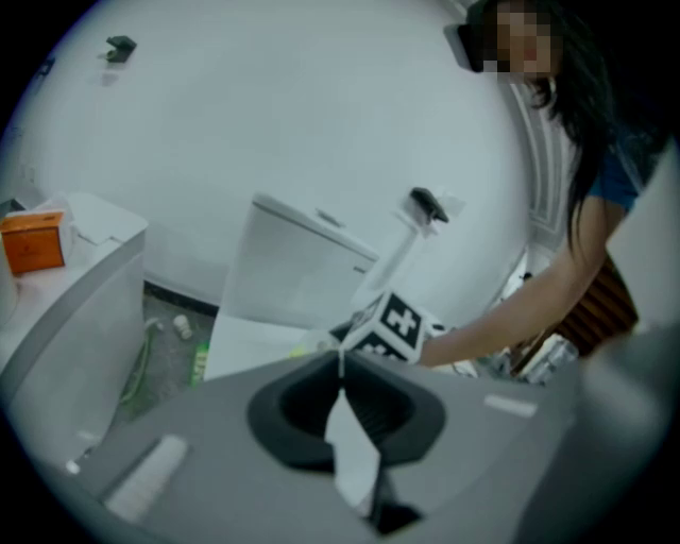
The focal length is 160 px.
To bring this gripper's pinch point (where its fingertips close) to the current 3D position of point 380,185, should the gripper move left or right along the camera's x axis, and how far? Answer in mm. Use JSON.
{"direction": "right", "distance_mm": 179}

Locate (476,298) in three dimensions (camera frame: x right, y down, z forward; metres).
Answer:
(1.909, 0.369, 1.852)

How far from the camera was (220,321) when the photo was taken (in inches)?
12.05

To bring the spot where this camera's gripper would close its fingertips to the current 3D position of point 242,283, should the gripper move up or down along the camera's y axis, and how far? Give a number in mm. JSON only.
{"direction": "up", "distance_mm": 27}

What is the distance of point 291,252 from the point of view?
345 millimetres

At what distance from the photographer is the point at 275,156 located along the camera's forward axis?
1.651 ft

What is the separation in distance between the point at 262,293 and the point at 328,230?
0.732 ft

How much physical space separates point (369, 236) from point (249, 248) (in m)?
0.618

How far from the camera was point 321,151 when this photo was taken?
545mm

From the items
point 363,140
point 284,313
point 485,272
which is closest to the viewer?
point 284,313

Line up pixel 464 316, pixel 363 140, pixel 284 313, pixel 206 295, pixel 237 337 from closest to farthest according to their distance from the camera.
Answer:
pixel 237 337 < pixel 284 313 < pixel 363 140 < pixel 206 295 < pixel 464 316

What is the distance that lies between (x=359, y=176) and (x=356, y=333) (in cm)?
68.1

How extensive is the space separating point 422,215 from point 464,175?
18.12 inches

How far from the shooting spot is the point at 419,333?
164 mm

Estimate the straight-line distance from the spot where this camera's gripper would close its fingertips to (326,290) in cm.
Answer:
33.5

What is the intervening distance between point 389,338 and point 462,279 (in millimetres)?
1744

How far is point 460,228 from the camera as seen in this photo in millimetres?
1028

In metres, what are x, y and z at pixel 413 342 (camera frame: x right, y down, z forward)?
(0.076, 0.074, 0.151)

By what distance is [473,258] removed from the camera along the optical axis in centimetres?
130.1

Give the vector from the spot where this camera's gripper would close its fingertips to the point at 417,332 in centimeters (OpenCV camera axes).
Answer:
(7.7, 1.4, 5.4)

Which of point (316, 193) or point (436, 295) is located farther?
point (436, 295)

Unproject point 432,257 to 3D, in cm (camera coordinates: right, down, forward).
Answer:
(66.4, -10.4, 106.5)

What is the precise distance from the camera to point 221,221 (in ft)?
1.789

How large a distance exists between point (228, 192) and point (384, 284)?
0.950m

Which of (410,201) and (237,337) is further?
(410,201)

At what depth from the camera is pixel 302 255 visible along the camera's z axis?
1.176 ft

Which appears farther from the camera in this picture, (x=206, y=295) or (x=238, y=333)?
(x=206, y=295)
